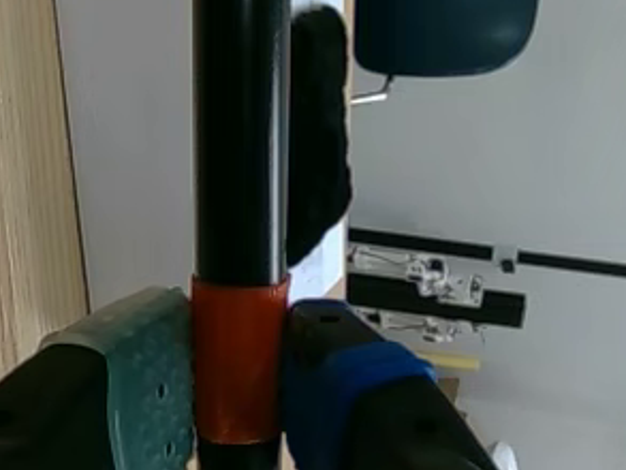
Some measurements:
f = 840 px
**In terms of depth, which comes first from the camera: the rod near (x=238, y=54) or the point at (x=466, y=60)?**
The rod near (x=238, y=54)

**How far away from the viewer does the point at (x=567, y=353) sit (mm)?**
~2246 millimetres

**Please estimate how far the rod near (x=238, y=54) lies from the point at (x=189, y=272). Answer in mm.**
~228 millimetres

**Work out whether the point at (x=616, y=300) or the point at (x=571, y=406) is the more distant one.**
The point at (x=571, y=406)

